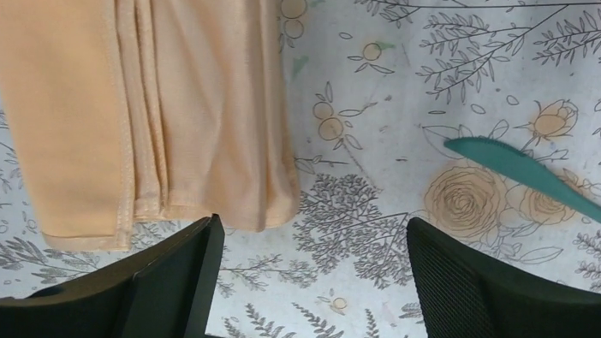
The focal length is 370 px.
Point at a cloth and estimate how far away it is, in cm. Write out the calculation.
Pixel: (140, 79)
Opposite edges: (6, 112), (281, 82)
Size in pixels = sqrt((281 - 6)^2 + (112 - 82)^2) = 277 px
Physical size ≈ 14.7 cm
Depth = focal length * physical size / size in pixels = 370 * 14.7 / 277 = 19.6 cm
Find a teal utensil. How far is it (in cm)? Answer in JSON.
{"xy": [490, 153], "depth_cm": 17.8}
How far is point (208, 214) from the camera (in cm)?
20.9
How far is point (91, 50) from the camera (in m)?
0.19
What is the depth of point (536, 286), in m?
0.08
